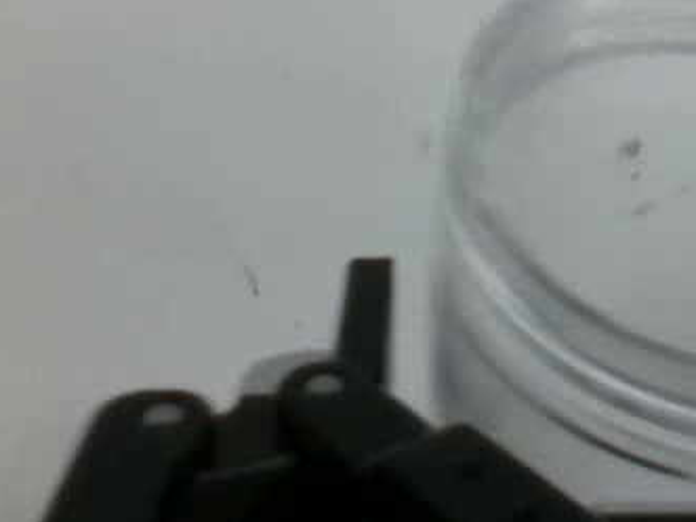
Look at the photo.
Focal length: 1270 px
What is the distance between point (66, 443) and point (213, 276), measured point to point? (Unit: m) roughly 0.057 metres
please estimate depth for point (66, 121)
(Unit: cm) roughly 36.5 centimetres
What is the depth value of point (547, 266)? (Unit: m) roughly 0.350 metres
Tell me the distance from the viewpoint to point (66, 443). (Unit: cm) roughly 31.1 centimetres
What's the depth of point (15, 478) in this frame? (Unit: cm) roughly 30.5 centimetres
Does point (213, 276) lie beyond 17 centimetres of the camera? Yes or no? yes
